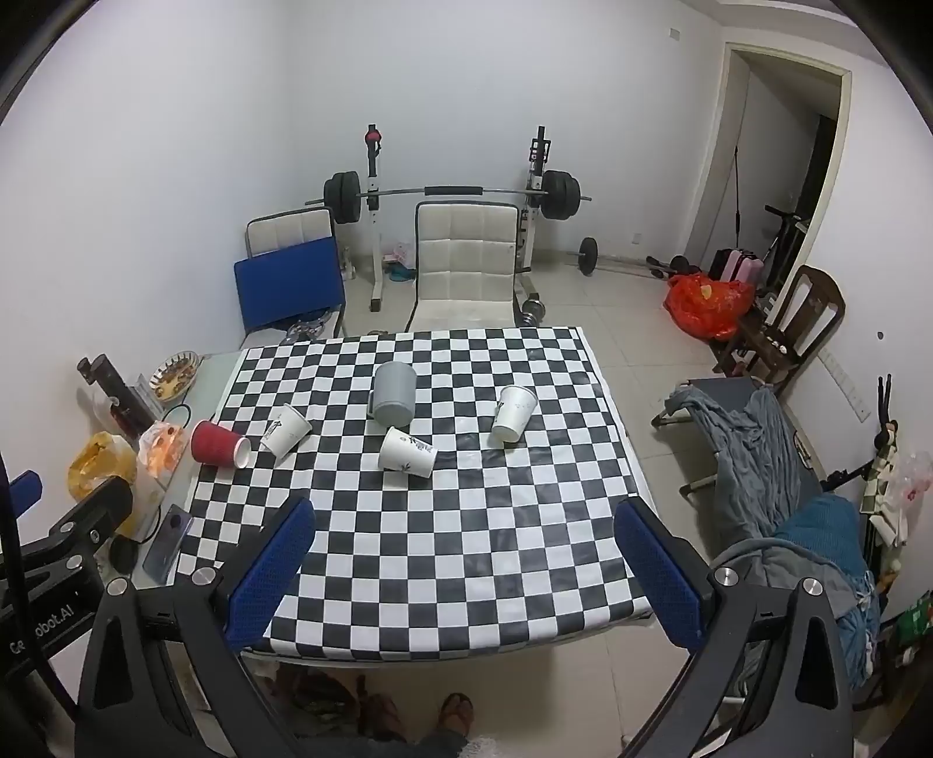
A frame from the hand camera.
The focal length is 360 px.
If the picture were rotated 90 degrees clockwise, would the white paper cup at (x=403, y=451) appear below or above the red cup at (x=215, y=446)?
below
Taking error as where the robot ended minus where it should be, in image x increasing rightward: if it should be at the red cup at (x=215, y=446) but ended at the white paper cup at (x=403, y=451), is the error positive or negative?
positive
